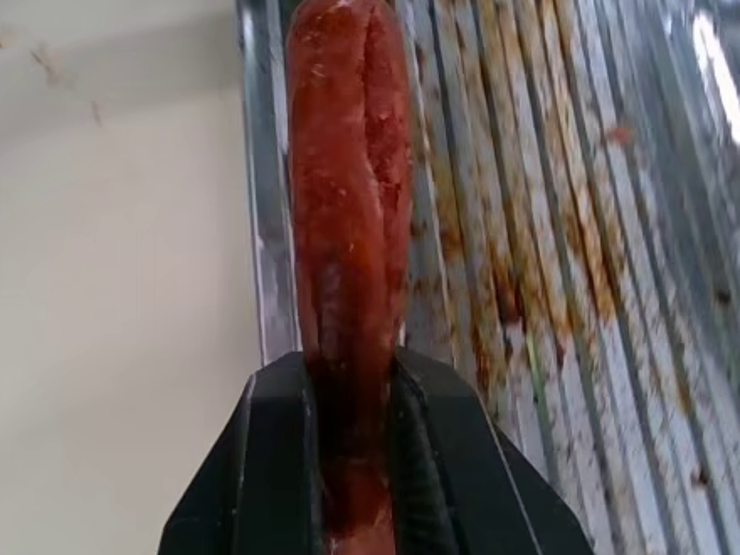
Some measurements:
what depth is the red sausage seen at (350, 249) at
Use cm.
8.9 cm
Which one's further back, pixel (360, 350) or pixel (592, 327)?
pixel (592, 327)
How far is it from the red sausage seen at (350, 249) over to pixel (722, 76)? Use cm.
15.8 cm
